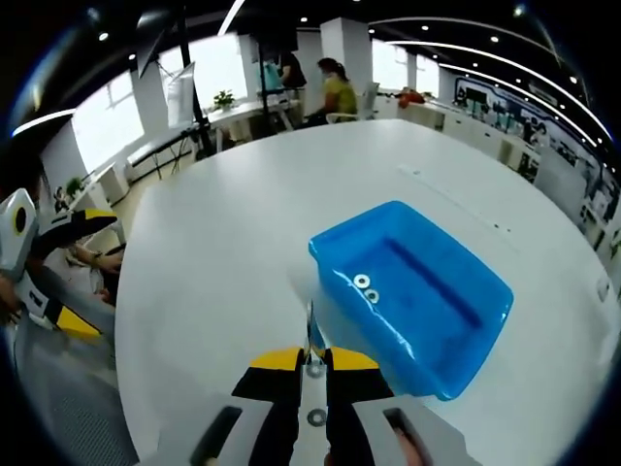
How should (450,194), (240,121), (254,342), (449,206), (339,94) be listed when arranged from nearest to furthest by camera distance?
(254,342), (449,206), (450,194), (339,94), (240,121)

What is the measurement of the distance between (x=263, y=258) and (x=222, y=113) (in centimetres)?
255.8

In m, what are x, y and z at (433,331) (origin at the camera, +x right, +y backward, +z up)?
(0.113, -0.158, -0.078)

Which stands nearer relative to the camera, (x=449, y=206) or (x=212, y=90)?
(x=449, y=206)

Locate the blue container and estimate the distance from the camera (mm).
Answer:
(427, 301), 180 mm

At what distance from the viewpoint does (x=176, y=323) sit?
0.179m

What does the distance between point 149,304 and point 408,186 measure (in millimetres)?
451

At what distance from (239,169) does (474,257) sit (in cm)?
47.9

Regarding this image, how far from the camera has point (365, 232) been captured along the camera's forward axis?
0.210 m

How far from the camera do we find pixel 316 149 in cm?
48.6

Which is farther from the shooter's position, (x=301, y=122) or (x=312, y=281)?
(x=301, y=122)

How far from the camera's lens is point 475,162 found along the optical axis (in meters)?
0.457

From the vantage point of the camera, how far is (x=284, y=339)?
170 mm

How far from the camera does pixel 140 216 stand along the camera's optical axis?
354 mm

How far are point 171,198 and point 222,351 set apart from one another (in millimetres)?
397

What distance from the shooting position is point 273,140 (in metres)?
0.593

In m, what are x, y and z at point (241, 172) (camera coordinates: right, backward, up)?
(-0.164, -0.425, 0.175)

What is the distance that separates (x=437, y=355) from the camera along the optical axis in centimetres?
14.1
